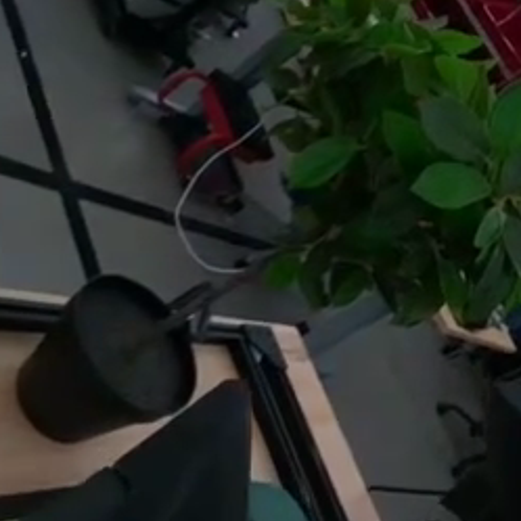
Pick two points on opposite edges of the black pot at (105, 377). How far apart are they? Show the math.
Real size ≈ 13.8 cm
Edge pixels: (45, 433), (168, 310)
Size in pixels = √((168 − 45)² + (433 − 310)²) = 174 px
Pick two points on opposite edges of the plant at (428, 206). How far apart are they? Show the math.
Real size ≈ 17.1 cm
Edge pixels: (427, 316), (430, 21)
Size in pixels = √((430 − 427)² + (316 − 21)²) = 295 px
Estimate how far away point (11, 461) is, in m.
0.496
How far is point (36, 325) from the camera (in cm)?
57.4
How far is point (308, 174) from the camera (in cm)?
38.5
